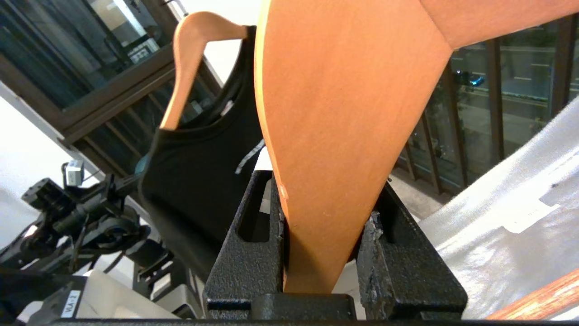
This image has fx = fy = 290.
**Question:** How far is the surface at <75, 218> from the surface at <205, 122>?
**Answer:** 35.2 cm

**Question:** I'd like the distance from the camera to the surface at <422, 195>.
**Answer:** 118.0 cm

**Question:** Say which is more distant from the camera: the surface at <140, 114> or the surface at <75, 218>.
**Answer:** The surface at <140, 114>

